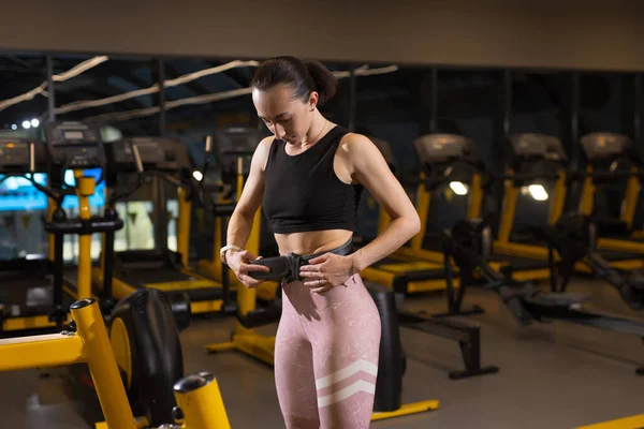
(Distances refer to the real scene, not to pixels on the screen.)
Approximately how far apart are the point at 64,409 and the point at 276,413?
114cm

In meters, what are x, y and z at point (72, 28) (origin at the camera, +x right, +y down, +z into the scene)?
(-2.30, -1.71, 7.22)

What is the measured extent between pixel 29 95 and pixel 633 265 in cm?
629

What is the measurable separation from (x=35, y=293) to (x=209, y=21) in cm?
326

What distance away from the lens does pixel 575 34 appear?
30.9 feet

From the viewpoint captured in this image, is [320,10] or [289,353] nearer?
[289,353]

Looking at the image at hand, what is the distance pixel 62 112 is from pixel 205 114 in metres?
1.45

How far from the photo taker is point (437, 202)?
363 inches

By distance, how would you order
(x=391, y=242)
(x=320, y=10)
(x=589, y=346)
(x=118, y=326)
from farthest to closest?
(x=320, y=10) > (x=589, y=346) > (x=118, y=326) > (x=391, y=242)

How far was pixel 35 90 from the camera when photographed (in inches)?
291

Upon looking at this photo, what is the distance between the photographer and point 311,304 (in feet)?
6.74

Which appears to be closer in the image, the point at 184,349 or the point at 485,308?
the point at 184,349

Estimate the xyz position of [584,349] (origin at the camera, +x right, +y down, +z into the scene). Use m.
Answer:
(1.83, 0.94, 5.48)

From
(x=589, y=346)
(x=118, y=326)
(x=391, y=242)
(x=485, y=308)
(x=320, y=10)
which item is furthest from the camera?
(x=320, y=10)

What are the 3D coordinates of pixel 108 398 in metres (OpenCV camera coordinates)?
(-0.58, 0.50, 2.13)

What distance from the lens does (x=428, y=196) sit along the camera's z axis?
767cm

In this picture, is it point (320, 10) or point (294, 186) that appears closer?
point (294, 186)

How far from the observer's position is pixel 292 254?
6.64 ft

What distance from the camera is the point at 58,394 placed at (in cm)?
449

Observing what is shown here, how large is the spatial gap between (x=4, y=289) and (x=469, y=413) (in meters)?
3.83

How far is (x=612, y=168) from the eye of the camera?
8.71m

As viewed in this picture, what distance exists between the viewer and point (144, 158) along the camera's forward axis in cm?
598

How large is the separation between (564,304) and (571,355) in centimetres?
38
